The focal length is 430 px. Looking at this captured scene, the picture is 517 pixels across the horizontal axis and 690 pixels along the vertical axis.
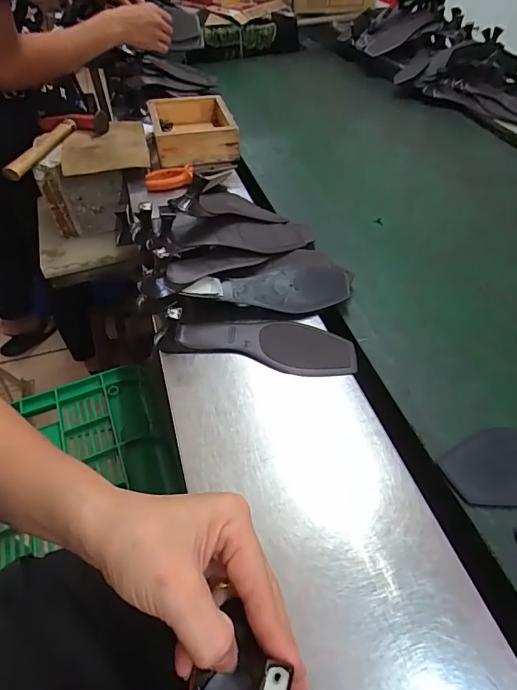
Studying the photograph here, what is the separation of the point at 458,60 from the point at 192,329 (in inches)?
41.14

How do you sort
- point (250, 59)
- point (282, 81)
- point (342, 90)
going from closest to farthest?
1. point (342, 90)
2. point (282, 81)
3. point (250, 59)

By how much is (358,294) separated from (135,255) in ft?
1.553

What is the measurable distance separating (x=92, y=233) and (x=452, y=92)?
36.68 inches

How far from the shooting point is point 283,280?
55.1cm

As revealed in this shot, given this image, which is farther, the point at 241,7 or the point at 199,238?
the point at 241,7

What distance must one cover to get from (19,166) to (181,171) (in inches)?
10.61

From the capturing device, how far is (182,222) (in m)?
0.567

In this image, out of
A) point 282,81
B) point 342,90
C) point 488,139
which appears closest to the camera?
point 488,139

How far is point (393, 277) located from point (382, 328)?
0.105m

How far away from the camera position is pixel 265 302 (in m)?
0.524

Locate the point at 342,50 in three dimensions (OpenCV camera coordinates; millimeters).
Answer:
(300, -1053, 1523)

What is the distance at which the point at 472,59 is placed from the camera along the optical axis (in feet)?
3.345

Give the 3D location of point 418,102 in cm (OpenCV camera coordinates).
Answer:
(41.0, -62.3, 108.9)

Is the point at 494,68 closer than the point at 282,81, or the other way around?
the point at 494,68

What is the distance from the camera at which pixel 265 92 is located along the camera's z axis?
144.8 centimetres

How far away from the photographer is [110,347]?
60.79 inches

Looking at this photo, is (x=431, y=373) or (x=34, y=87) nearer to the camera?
(x=431, y=373)

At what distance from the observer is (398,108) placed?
1.101m

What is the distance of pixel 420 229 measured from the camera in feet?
2.240

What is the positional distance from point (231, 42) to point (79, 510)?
177.7 centimetres

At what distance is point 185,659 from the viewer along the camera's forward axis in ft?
0.749

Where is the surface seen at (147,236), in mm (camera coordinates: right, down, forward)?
(-141, -138, 549)
